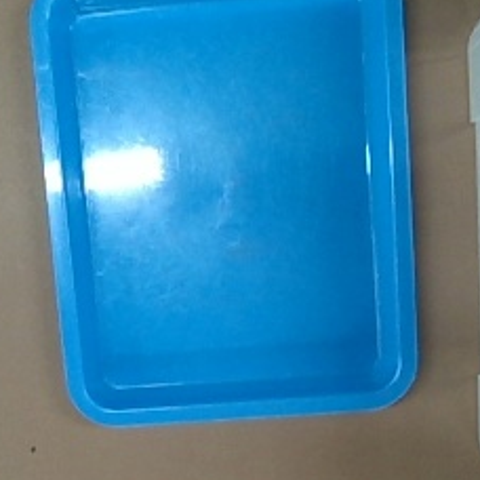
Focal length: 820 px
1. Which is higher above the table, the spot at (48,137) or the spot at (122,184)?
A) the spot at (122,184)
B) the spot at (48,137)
B) the spot at (48,137)
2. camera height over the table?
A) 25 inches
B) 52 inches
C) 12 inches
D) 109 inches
A) 25 inches
